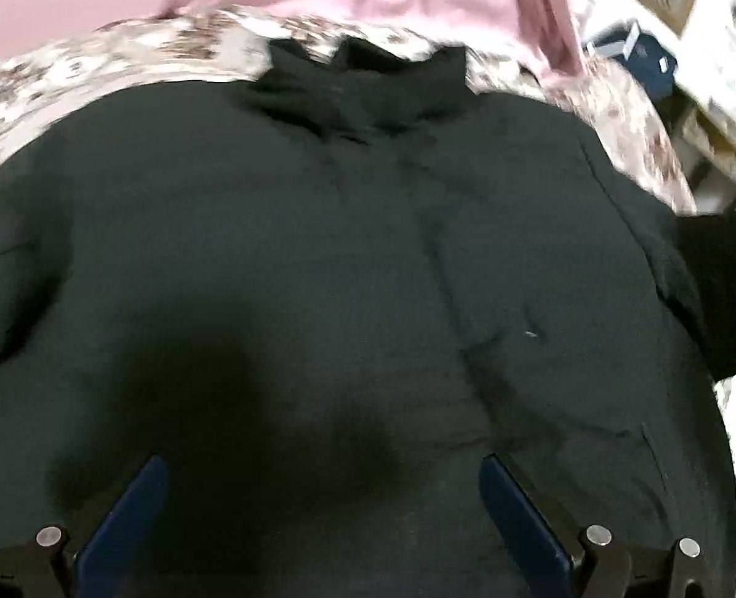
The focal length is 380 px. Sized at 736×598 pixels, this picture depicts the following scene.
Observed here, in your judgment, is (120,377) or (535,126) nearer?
(120,377)

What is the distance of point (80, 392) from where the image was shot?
0.132 metres

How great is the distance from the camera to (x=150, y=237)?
18.4 cm

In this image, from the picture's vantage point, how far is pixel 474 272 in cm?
26.6

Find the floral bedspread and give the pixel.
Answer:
(21, 79)

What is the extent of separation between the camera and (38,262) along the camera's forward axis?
143 millimetres

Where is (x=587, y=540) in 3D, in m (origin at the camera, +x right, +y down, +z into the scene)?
(0.051, 0.050, 0.062)

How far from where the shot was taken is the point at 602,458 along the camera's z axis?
0.170 meters

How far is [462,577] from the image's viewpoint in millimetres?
134

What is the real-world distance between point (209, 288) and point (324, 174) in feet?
0.468

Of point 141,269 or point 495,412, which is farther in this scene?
point 495,412

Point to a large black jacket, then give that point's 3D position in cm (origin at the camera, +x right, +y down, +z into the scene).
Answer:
(305, 263), at (-3.7, -2.1, 22.3)

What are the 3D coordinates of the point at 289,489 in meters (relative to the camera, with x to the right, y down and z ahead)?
(-0.033, 0.082, 0.148)

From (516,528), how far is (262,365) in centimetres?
13.8

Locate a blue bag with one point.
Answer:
(645, 58)

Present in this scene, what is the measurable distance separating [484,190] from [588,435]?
20.9cm

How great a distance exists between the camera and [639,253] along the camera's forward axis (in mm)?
261

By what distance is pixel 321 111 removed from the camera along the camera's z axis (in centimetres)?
31.5

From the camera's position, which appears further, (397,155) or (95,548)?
(397,155)

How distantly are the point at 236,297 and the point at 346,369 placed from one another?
0.227 feet
